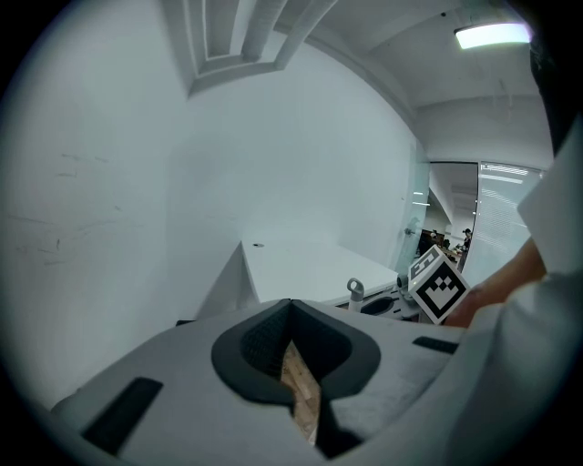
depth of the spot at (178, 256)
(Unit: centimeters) 69.7 cm, roughly.
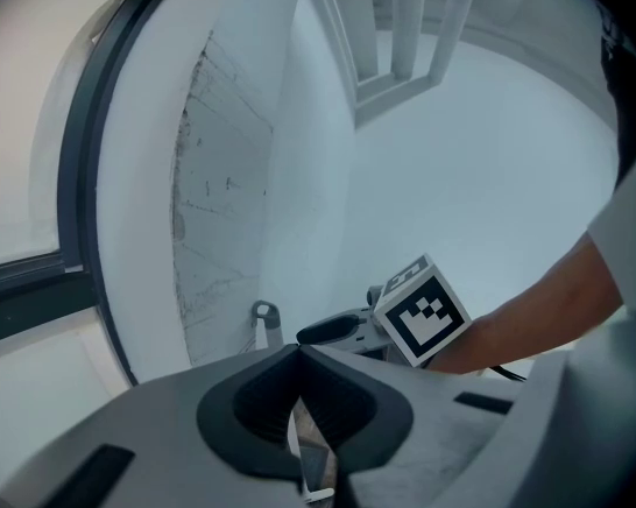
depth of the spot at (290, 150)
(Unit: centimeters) 29.9 cm, roughly.
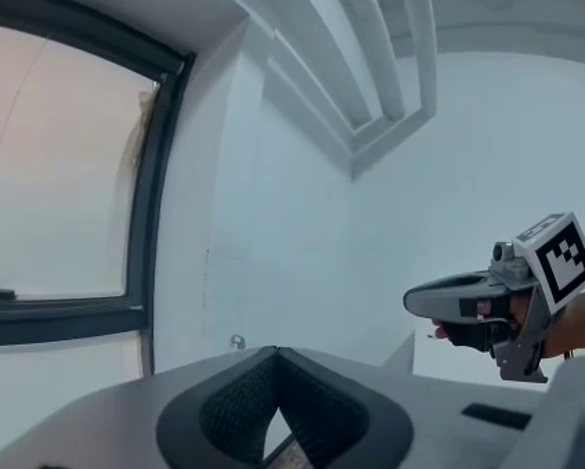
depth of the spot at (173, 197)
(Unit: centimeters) 50.5 cm, roughly.
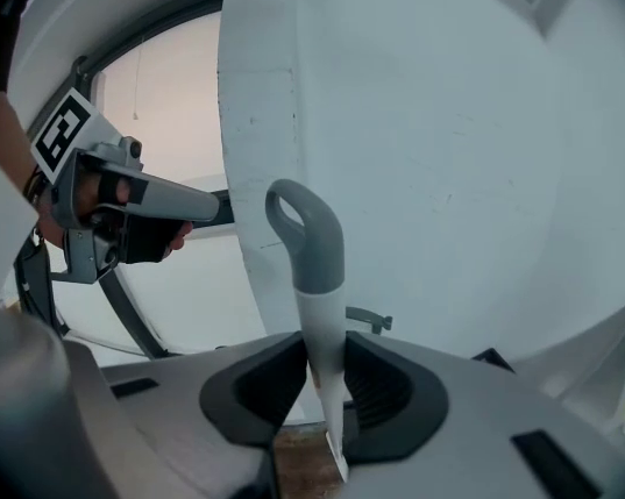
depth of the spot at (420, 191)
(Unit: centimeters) 29.1 cm, roughly.
